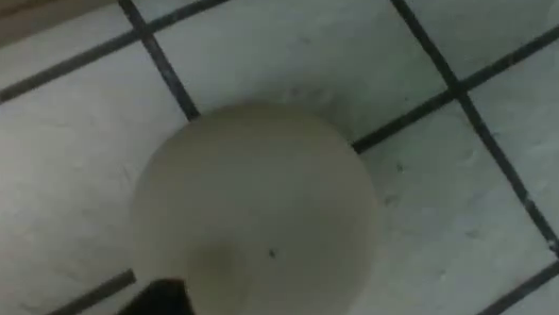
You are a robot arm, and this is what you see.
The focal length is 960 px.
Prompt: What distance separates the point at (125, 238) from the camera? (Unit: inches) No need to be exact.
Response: 7 inches

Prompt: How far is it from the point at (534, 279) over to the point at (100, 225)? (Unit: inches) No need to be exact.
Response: 3 inches

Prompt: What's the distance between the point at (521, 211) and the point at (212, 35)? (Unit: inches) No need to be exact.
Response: 3 inches

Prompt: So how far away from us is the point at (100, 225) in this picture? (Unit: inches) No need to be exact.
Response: 7 inches

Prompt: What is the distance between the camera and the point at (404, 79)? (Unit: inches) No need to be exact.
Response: 7 inches

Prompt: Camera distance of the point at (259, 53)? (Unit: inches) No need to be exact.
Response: 7 inches

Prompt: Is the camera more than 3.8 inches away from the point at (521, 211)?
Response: Yep

